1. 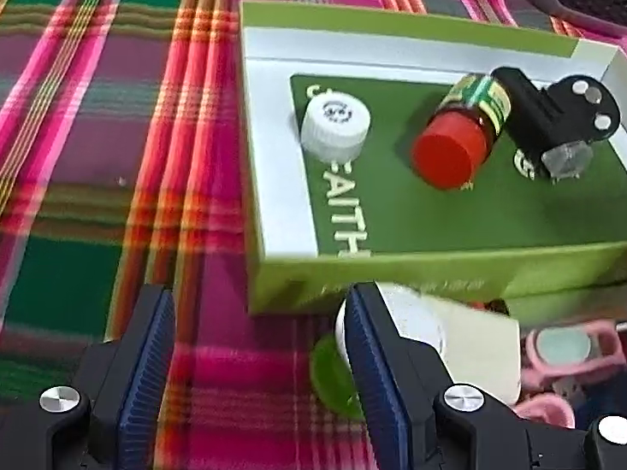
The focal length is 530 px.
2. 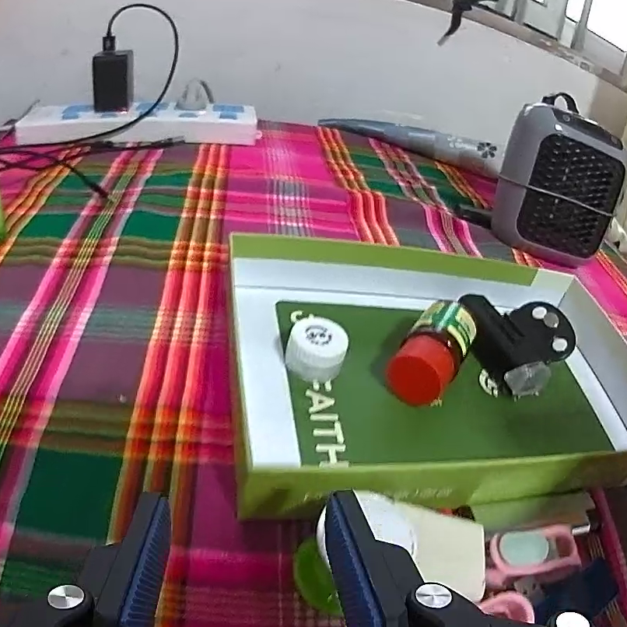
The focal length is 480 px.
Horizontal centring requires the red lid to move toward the left.
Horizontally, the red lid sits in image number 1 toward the right.
